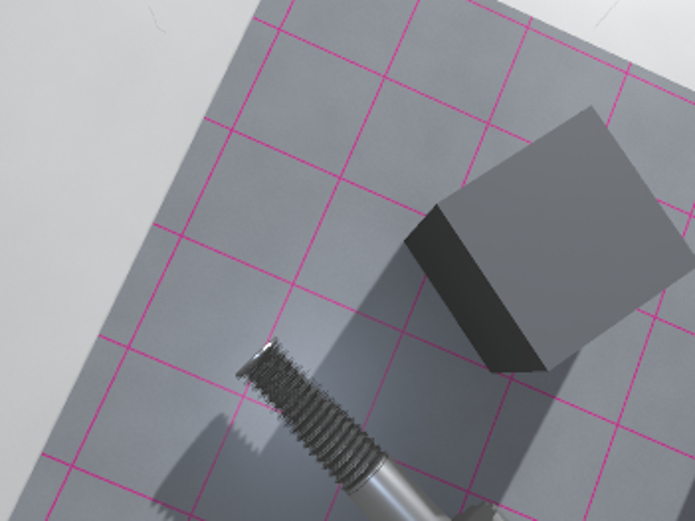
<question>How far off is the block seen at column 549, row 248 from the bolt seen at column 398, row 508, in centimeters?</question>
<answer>7.7 cm.</answer>
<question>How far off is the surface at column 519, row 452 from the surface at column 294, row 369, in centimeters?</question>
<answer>7.7 cm.</answer>
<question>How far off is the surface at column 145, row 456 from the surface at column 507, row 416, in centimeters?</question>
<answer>10.8 cm.</answer>
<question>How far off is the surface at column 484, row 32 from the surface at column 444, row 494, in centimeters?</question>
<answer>14.7 cm.</answer>
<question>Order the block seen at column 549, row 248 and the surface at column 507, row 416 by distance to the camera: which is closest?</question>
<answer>The block seen at column 549, row 248.</answer>
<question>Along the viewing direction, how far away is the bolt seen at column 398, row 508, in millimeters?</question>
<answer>188 mm.</answer>
